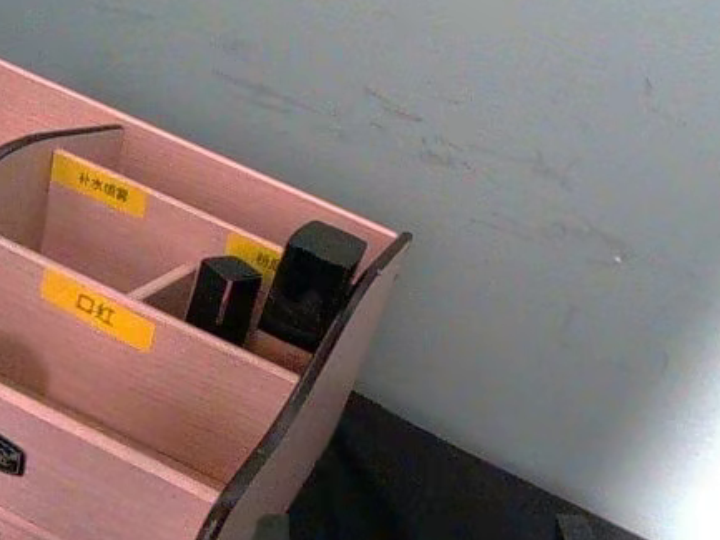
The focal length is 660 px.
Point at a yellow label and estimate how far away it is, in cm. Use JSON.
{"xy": [60, 289], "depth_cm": 25.3}
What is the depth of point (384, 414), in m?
0.429
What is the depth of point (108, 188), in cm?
30.1
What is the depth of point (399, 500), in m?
0.362
